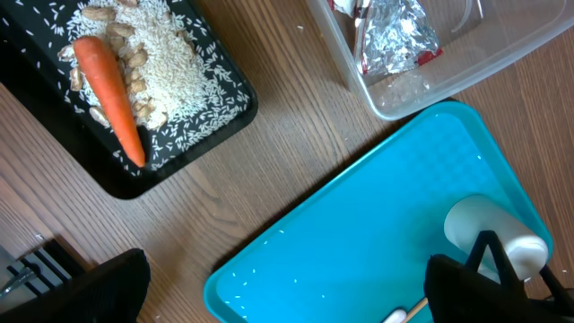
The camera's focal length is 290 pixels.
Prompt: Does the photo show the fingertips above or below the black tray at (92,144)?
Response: The fingertips appear below the black tray at (92,144) in the photo.

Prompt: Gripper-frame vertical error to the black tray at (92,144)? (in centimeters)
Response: In the end effector's frame, the vertical correction needed to align with the black tray at (92,144) is 5 cm down.

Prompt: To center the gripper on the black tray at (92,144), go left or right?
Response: From what I can see, left.

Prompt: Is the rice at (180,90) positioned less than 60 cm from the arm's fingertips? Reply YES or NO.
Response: YES

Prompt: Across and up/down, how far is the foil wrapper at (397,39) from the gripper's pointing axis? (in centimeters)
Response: Move the gripper 11 cm right and 6 cm up.

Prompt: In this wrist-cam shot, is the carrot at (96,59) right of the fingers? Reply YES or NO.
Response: NO

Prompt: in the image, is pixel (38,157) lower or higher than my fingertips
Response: In the image, pixel (38,157) appears higher than the fingertips.

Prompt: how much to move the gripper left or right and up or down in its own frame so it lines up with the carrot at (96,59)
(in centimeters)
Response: To line the gripper up with the carrot at (96,59) in its own frame, it should move 17 cm left and 4 cm up.

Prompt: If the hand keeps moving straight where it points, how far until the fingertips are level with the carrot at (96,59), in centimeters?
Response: That'd be 20 cm.

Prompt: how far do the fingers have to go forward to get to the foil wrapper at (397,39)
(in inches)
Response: 9 in in the pointing direction.

